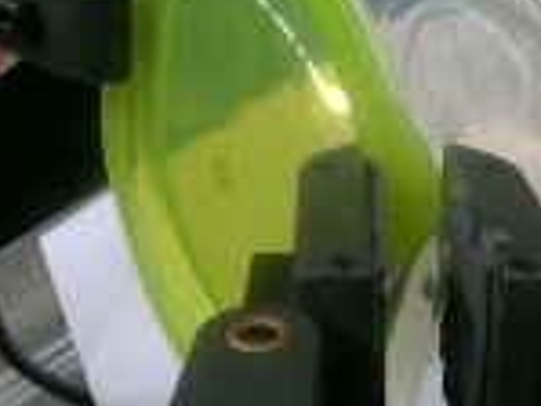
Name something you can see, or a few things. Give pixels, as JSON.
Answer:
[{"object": "lime-green lid", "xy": [237, 128]}]

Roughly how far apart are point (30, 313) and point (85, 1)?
1516 mm

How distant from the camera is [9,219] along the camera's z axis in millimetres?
1477

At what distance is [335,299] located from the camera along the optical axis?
7.8cm

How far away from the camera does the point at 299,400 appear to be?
0.208 feet

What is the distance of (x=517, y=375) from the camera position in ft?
0.256

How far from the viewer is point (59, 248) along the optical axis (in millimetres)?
584

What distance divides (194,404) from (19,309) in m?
1.650

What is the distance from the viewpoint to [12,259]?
1750 millimetres

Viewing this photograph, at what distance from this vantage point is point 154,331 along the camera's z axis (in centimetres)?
48.4

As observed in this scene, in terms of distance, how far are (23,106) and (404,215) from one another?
1.340m

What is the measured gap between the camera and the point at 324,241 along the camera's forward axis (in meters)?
0.084

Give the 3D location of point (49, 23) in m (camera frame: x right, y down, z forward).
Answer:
(-0.050, -0.041, 0.183)

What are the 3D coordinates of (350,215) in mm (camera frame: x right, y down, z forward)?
(9, 1, 91)
